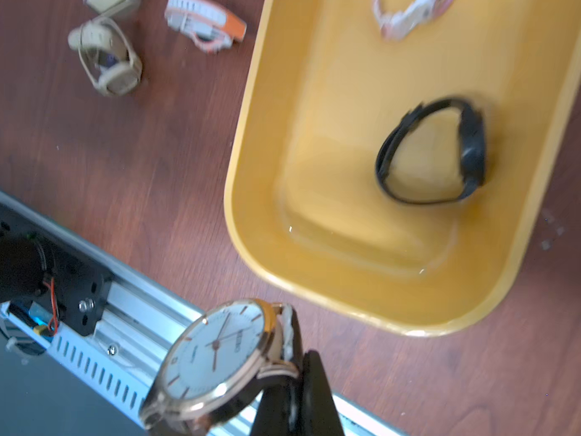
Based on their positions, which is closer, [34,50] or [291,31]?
[291,31]

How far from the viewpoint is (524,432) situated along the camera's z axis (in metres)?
0.19

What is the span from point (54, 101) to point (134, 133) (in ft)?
0.38

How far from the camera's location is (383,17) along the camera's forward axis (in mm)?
200

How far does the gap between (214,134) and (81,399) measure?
0.961ft

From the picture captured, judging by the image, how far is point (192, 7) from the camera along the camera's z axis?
0.721 feet

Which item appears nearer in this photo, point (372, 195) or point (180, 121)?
point (372, 195)

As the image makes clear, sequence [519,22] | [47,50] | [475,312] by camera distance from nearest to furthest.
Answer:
[475,312], [519,22], [47,50]

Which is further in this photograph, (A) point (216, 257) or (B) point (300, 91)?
(A) point (216, 257)

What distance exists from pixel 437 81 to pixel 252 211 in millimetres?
158

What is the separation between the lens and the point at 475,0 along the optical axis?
188 millimetres

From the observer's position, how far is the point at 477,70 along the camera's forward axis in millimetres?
189

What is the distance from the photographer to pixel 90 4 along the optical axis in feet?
0.92

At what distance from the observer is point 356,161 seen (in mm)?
215

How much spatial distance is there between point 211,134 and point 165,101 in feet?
0.19

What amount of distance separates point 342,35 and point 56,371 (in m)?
0.42

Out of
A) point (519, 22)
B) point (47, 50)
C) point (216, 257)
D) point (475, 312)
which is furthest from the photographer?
point (47, 50)

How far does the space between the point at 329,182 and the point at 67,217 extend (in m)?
0.28

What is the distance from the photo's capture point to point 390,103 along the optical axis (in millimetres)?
206

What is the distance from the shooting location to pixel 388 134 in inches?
8.16

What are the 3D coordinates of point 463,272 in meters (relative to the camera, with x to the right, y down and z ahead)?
(0.112, 0.033, 0.178)

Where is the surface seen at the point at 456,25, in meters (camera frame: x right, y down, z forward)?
(0.118, -0.126, 0.192)

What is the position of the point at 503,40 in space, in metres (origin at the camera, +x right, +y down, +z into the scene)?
(0.145, -0.113, 0.184)
